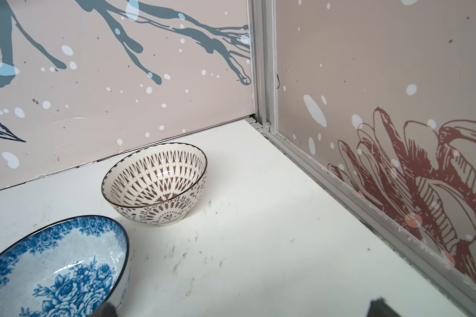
are my fingertips left of the blue-white bowl near (33, 298)?
No
In the photo, is the blue-white bowl near (33, 298) right or left of the lattice bowl near (157, 182)?
left
From where the camera sits, is the lattice bowl near (157, 182) closer or farther than the blue-white bowl near (33, 298)?
farther
For the blue-white bowl near (33, 298) to reach the lattice bowl near (157, 182), which vertical direction in the image does it need to move?
up
